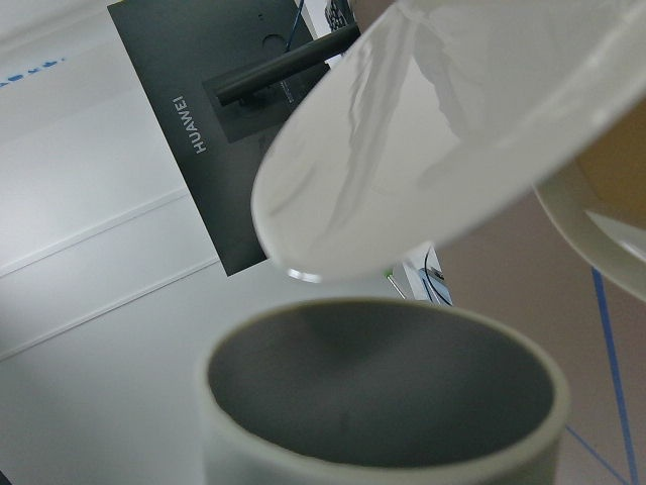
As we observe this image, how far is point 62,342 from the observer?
260.6 centimetres

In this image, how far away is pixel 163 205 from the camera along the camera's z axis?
2.560 meters

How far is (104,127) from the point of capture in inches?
94.88

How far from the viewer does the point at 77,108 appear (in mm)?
2365

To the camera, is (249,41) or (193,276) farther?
(193,276)

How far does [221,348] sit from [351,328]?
0.138 feet

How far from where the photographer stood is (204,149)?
814mm

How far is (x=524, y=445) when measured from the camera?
0.102m

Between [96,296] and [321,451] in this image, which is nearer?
[321,451]

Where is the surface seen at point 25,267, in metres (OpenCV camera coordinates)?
(-1.592, 0.140, 2.484)

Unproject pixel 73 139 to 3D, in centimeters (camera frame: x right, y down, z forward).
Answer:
(-128.9, -51.9, 239.4)

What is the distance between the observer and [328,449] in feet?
0.462

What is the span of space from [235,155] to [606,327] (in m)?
0.612

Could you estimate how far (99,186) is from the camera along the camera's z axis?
8.095 feet

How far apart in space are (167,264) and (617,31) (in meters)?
2.703

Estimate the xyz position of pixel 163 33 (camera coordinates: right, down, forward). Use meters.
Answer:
(-0.289, -0.371, 0.836)

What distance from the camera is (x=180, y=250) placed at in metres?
2.636

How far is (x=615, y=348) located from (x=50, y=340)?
2.844 m

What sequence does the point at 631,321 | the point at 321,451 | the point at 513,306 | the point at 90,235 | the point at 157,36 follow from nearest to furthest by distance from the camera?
the point at 321,451 < the point at 631,321 < the point at 513,306 < the point at 157,36 < the point at 90,235

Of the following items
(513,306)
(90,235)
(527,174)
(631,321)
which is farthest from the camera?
(90,235)

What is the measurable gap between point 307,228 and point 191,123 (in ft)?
2.428

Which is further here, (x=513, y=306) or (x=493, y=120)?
(x=513, y=306)

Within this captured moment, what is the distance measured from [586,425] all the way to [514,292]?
17.4 cm
